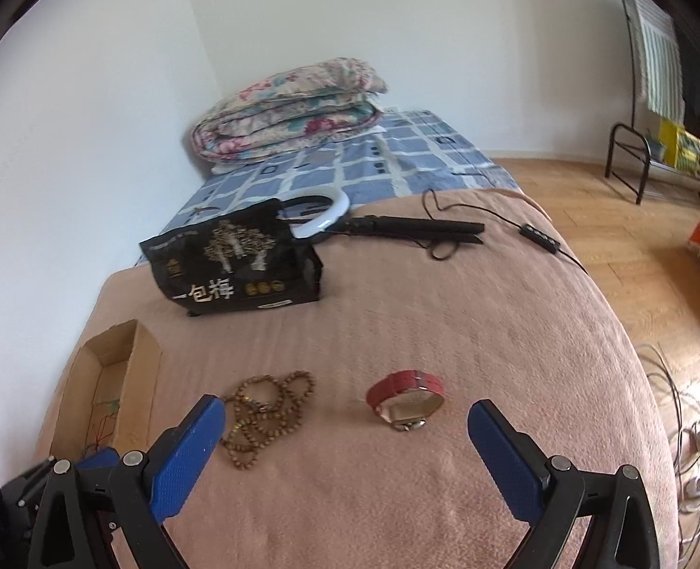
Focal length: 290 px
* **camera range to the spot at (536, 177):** 1.230 m
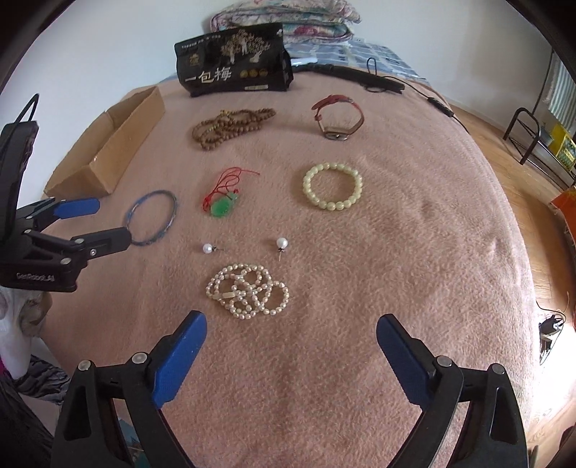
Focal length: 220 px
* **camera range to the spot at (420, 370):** 0.062 m
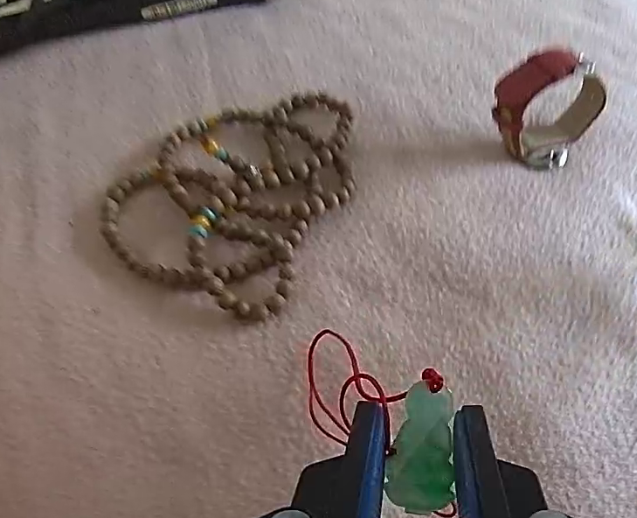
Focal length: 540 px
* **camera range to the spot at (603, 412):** 0.180 m
